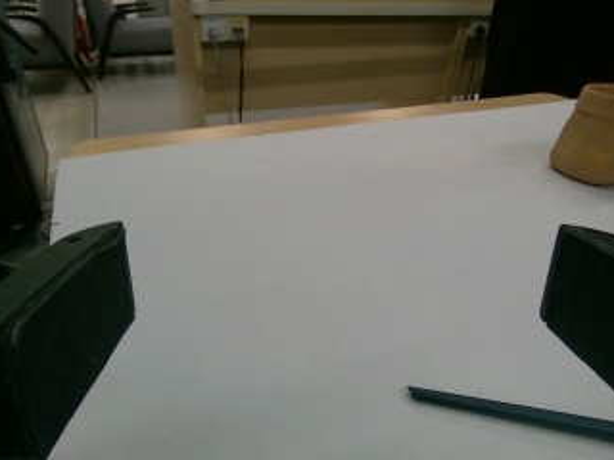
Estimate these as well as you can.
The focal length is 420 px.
How far back from the spot at pixel (192, 240) is the spot at pixel (81, 79) along the optical axis (inches)? Digits only.
107.2

How far back from the spot at pixel (572, 376) is the spot at pixel (52, 140) along the optical axis (inches)? Digits only.
77.0

How far back from the spot at pixel (98, 171) is the spot at pixel (332, 29) along the optical axis (inches)? Digits only.
49.5

How far back from the cup located at (609, 135) is the spot at pixel (185, 22) along the optical axis (inches)? Digits only.
45.6

Q: distance between the spot at pixel (332, 29) and the cup located at (609, 135) (inches)? Digits only.
56.8

